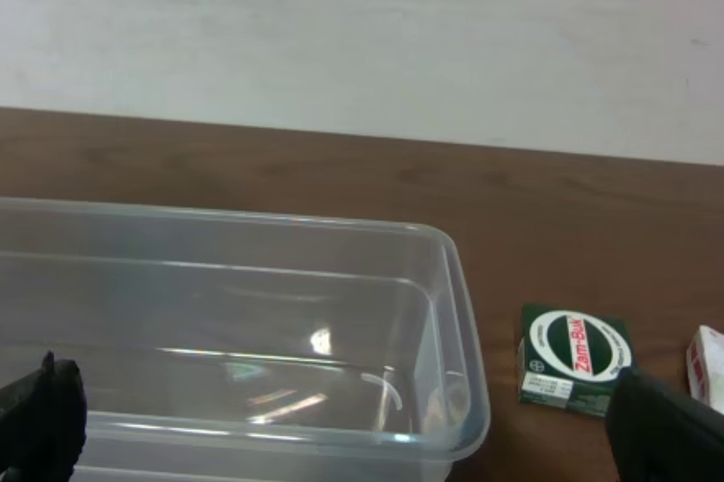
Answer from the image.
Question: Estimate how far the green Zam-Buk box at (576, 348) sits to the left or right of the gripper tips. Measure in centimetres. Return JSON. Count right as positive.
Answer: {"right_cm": 13.0}

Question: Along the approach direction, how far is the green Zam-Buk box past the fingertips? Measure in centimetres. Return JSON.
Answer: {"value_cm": 17.1}

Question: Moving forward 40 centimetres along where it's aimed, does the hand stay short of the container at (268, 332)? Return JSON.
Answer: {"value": false}

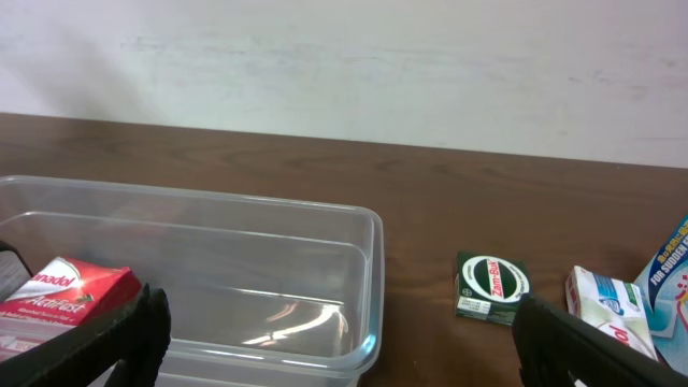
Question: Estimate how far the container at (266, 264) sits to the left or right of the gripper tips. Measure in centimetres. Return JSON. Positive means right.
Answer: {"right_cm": -6.7}

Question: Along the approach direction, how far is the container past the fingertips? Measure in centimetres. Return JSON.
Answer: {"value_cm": 18.1}

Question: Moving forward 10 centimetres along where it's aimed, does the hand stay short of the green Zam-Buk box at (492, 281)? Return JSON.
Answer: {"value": true}

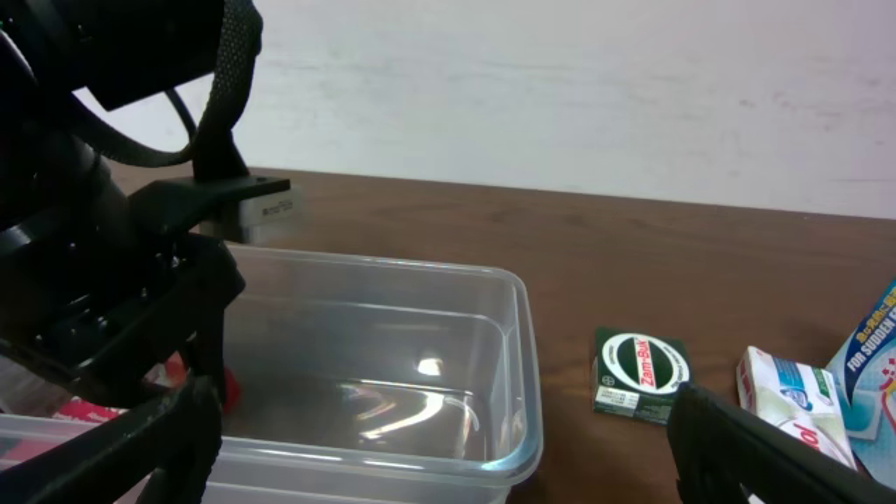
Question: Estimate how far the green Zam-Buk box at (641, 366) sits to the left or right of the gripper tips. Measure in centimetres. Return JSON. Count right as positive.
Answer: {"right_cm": 13.0}

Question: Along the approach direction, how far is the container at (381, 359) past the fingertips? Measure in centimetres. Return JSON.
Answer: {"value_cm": 18.2}

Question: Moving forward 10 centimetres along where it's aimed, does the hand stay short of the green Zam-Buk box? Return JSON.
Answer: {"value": true}

